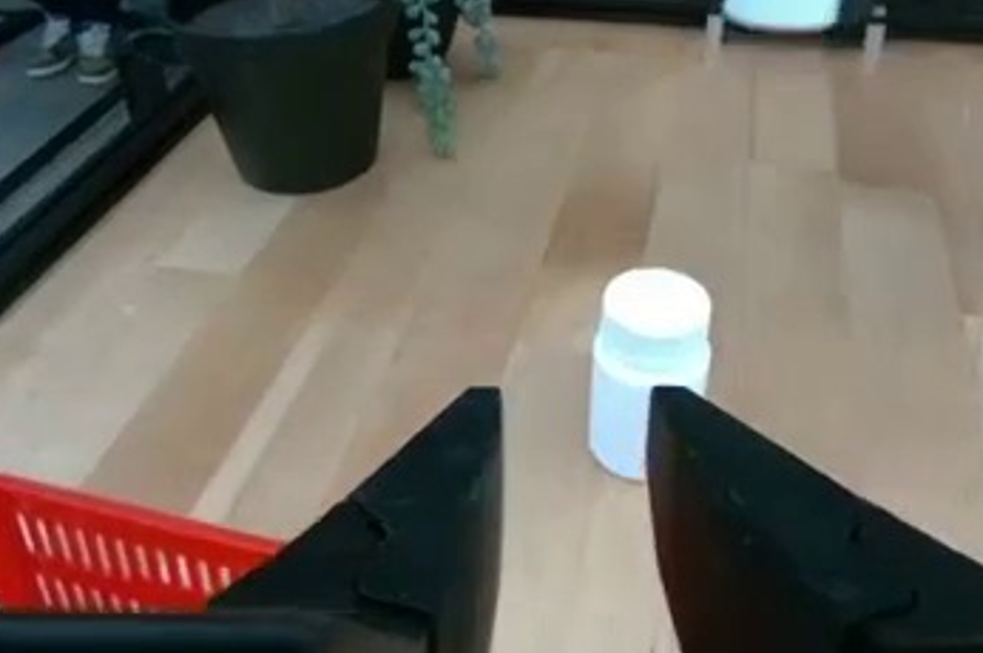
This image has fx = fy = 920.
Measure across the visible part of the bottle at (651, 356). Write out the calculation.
True size ≈ 7.6 cm
Opposite edges: (641, 479), (659, 270)
Size in pixels = √((659 - 641)² + (479 - 270)²) = 210 px
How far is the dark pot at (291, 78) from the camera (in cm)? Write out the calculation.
True size ≈ 9.2 cm
Opposite edges: (202, 87), (386, 67)
Size in pixels = √((386 - 202)² + (87 - 67)²) = 185 px
Depth = focal length × true size / size in pixels = 920 × 9.2 / 185 = 45.8 cm
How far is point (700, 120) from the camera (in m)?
0.541
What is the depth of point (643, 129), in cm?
53.8
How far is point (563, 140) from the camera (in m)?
0.530
